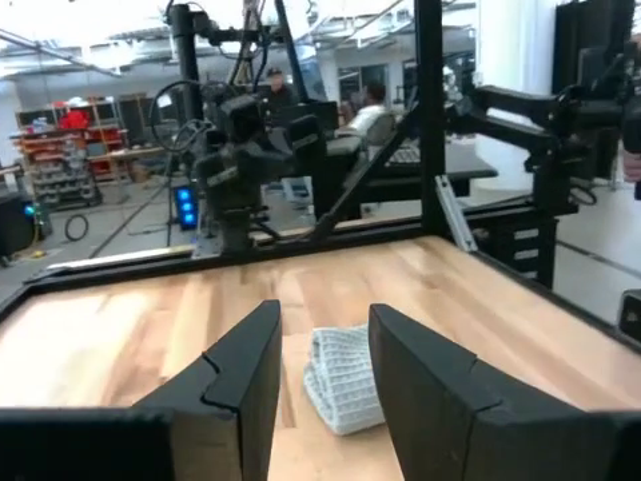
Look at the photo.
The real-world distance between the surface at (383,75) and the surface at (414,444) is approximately 156 inches.
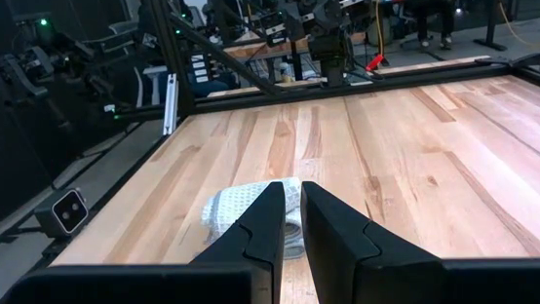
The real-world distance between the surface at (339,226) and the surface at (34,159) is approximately 118 inches.
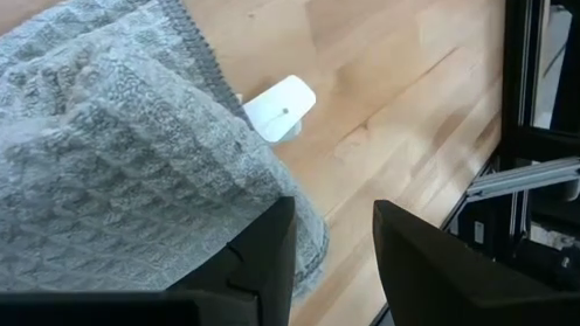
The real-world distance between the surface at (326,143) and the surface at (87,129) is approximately 6 inches.
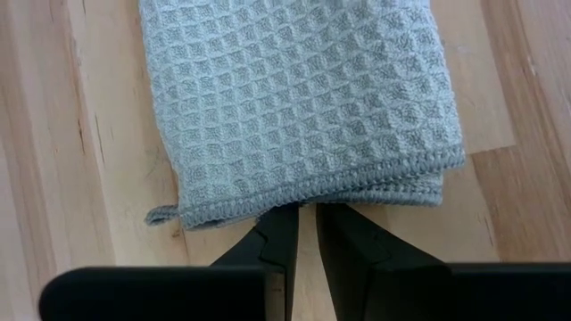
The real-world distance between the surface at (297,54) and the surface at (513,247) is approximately 4 inches.
